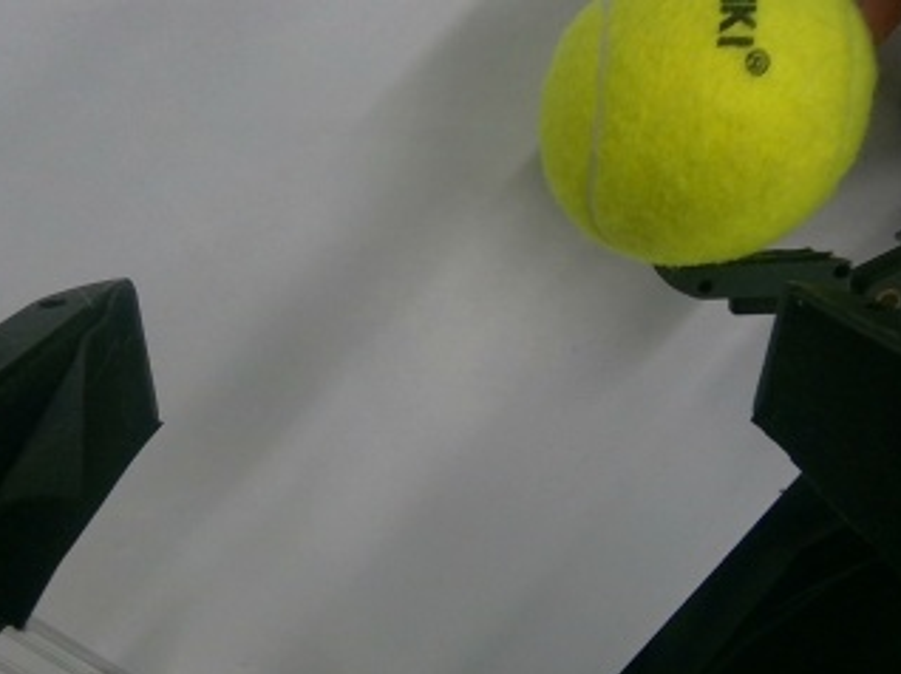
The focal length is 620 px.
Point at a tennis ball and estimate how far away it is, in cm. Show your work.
Pixel: (709, 92)
Opposite edges: (542, 133), (865, 133)
Span in pixels = 865 - 542 = 323 px
True span ≈ 6.2 cm
Distance = focal length × true span / span in pixels = 620 × 6.2 / 323 = 11.9 cm
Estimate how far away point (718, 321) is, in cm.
20.8
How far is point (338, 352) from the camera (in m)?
0.19
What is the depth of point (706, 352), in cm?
21.0
